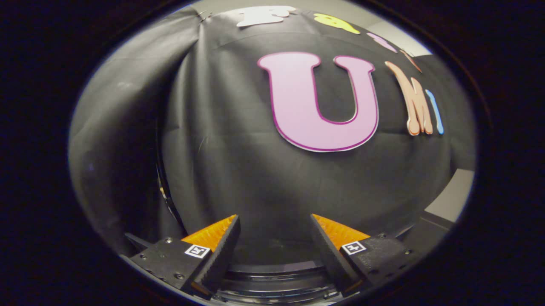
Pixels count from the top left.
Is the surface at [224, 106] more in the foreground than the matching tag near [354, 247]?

No.

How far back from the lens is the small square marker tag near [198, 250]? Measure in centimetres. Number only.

6

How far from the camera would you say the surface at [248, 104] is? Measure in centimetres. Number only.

27

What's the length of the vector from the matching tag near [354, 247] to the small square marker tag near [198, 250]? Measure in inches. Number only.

4

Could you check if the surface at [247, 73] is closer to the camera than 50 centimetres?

Yes.

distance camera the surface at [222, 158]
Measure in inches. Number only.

11

